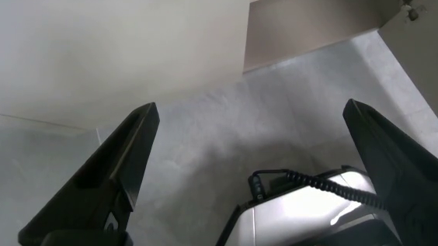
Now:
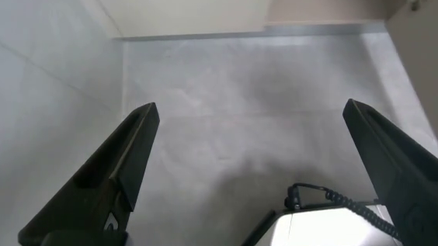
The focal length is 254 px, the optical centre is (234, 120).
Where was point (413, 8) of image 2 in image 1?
[410, 18]
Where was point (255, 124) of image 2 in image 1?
hidden
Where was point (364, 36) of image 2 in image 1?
[355, 40]
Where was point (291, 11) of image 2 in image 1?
[268, 46]
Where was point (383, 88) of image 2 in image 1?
[388, 97]
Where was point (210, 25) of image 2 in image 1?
[179, 94]
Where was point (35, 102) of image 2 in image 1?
out of view
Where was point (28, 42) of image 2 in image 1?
out of view
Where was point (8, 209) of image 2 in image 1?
out of view
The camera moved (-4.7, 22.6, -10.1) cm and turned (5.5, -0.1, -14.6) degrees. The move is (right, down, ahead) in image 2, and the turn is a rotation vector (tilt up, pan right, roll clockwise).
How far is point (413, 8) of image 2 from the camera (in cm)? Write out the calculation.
Same point in image 1: (410, 18)
Lens distortion: small
Corrected for the turn = (410, 18) rotated by (-5.5, 0.1, 14.6) degrees = (423, 91)
Parallax in y = 91 - 8 = 83 px
Pixels from centre = 91 - 120 = -29 px
Depth = (focal length * move down - pixels from centre * move ahead) / parallax = (254 * 22.6 - (-29) * (-10.1)) / 83 = (5740.4 - 292.9) / 83 = 5447.5 / 83 = 65.6 cm
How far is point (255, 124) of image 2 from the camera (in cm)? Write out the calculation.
Same point in image 1: hidden, so can't triangulate
Depth: about 78.4 cm
